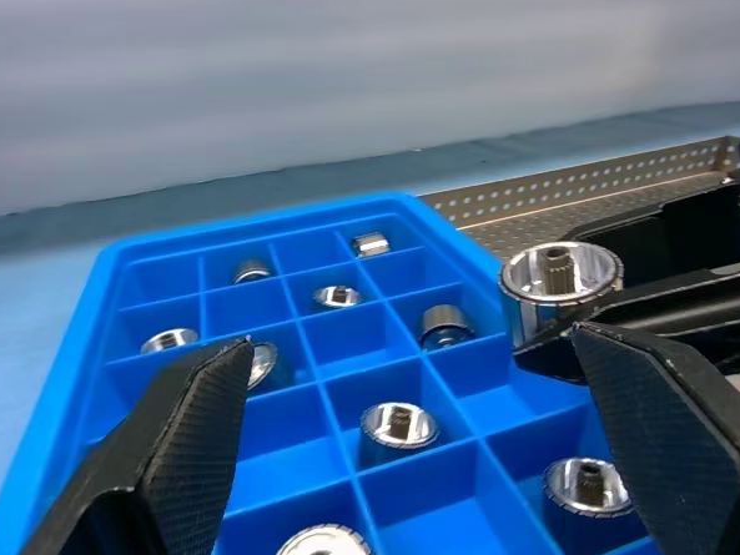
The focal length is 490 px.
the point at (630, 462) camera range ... 7.9 cm.
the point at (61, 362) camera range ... 21.4 cm.
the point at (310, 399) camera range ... 22.3 cm.
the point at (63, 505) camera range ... 5.8 cm.
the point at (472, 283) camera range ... 28.2 cm.
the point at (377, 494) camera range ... 18.3 cm.
